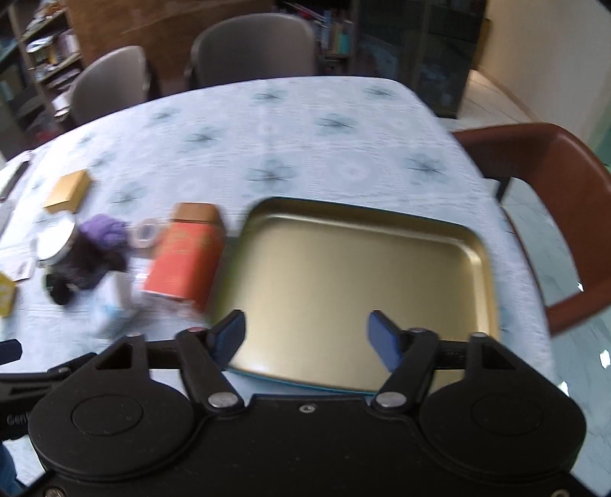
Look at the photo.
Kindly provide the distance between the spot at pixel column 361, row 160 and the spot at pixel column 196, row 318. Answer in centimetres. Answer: 32.9
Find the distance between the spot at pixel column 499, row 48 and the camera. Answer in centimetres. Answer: 193.3
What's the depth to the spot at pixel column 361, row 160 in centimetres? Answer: 43.0
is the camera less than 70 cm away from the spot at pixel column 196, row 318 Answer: Yes
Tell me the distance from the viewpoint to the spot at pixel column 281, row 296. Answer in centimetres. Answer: 31.1
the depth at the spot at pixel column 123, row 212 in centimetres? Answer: 39.0
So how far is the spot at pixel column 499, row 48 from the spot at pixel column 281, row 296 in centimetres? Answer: 342.2
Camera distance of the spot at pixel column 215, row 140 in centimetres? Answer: 47.1
